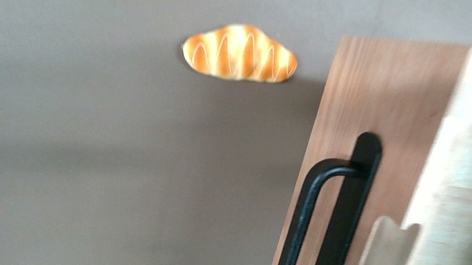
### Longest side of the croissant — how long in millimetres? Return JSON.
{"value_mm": 132}

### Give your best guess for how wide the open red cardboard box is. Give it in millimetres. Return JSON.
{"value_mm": null}

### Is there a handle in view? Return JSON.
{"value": true}

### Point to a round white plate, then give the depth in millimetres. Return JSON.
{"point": null, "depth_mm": null}

